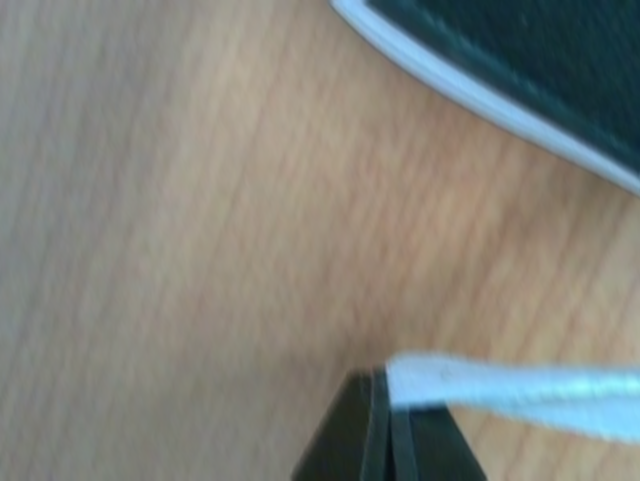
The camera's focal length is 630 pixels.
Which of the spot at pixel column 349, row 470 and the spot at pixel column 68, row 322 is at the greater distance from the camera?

the spot at pixel column 68, row 322

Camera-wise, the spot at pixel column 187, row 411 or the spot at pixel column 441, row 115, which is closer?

the spot at pixel column 441, row 115

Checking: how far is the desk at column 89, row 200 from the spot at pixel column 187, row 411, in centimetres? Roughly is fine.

4 cm

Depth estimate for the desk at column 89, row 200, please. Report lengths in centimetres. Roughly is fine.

11 cm

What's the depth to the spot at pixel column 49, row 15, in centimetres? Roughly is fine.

10 cm

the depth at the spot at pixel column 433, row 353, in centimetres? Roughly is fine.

10 cm

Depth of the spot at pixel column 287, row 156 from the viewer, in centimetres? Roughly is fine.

10 cm

